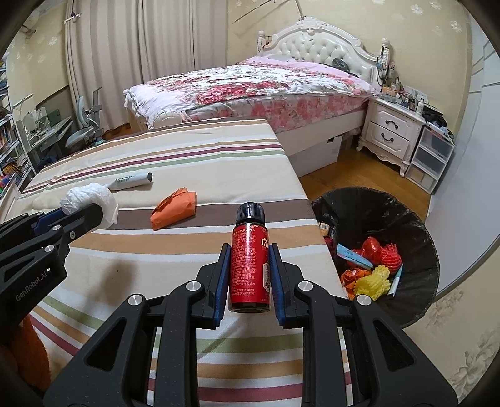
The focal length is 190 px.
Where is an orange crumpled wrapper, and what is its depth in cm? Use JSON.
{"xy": [173, 211], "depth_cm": 19.1}
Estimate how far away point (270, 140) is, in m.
0.315
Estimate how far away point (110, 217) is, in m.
0.131
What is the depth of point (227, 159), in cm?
27.4
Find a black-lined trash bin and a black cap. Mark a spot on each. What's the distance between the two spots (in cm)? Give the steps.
Black-lined trash bin: at (375, 216), depth ≈ 34.0 cm
Black cap: at (250, 213), depth ≈ 12.6 cm
Gap in the image plane ≈ 26.0 cm
Depth gap = 34.0 - 12.6 = 21.4 cm
Distance = sqrt(gap in the image plane^2 + depth gap^2) = sqrt(26.0^2 + 21.4^2) = 33.7 cm
